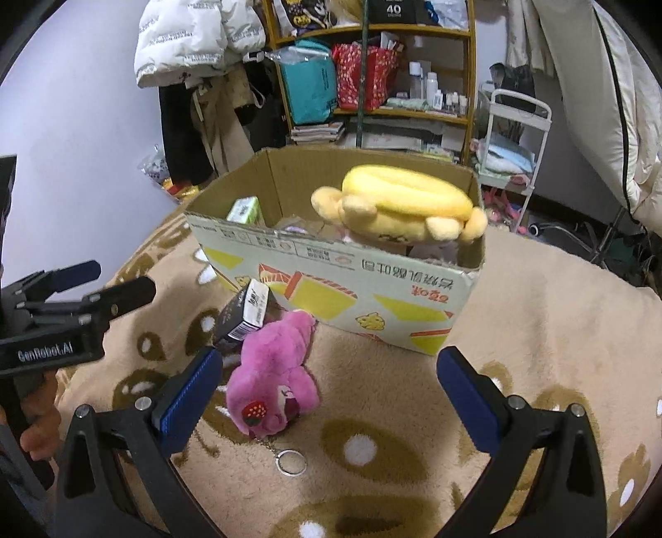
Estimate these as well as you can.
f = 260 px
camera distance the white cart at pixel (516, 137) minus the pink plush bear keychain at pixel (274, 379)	47.9 centimeters.
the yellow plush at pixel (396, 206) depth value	13.3 centimeters.
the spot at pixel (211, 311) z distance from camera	26.2 centimeters.
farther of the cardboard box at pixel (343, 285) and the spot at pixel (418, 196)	The cardboard box at pixel (343, 285).
